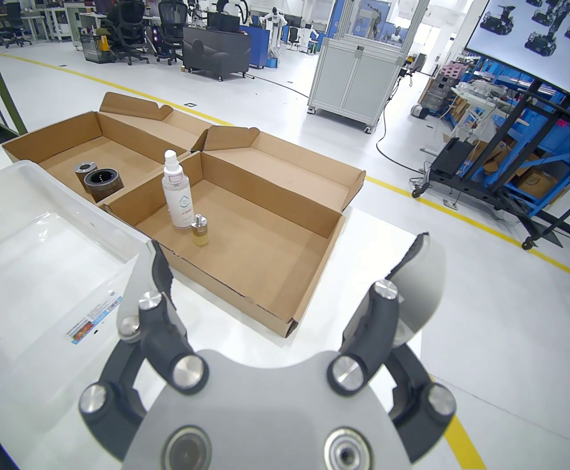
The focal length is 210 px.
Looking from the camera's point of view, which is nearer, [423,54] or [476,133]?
[476,133]

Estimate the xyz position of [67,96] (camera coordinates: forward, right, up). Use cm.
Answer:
(207.5, -223.0, 138.4)

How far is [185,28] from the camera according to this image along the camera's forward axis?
2.864 metres

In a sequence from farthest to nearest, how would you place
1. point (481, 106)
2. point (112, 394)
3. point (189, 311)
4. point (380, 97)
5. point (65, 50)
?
point (65, 50)
point (380, 97)
point (481, 106)
point (189, 311)
point (112, 394)

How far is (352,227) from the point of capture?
1.501ft

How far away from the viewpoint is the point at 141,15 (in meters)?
3.093

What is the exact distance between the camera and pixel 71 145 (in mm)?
487

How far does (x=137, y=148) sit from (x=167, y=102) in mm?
2265

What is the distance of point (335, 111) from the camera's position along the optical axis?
96.77 inches

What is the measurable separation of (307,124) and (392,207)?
1405 mm

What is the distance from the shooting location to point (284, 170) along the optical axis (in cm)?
49.9

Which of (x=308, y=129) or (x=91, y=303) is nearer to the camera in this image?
(x=91, y=303)

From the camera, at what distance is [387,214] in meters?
1.477

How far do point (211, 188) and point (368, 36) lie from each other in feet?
8.719

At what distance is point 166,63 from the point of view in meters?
3.467

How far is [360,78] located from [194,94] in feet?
6.322

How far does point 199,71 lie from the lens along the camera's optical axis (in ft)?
10.758

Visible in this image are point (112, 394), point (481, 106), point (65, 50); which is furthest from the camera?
point (65, 50)

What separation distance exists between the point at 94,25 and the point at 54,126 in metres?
4.737

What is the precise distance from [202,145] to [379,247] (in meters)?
0.422

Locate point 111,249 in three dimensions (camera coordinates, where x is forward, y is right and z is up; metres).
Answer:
(0.332, -0.266, -0.036)

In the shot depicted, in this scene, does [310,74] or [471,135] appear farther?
[310,74]

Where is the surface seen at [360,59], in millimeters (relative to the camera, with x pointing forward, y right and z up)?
(2070, 848, 1699)
